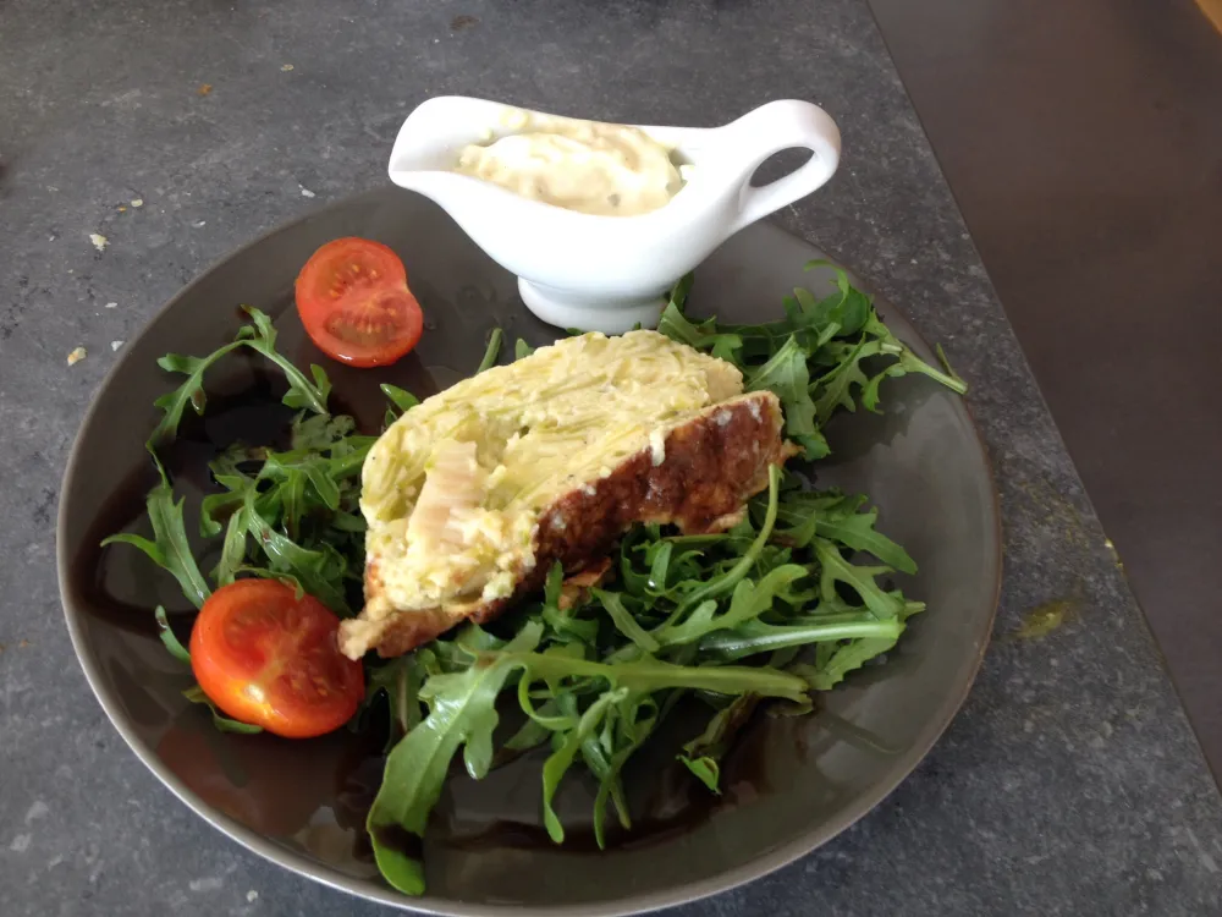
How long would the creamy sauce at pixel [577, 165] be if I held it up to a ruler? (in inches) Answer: 2.6
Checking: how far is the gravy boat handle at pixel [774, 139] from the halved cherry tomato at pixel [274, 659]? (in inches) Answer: 7.7
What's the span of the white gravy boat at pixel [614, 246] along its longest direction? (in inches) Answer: 5.0
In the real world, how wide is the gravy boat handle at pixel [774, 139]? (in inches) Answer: 1.2
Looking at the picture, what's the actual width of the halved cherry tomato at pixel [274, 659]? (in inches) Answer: 1.8
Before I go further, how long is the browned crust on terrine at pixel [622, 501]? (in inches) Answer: 5.1
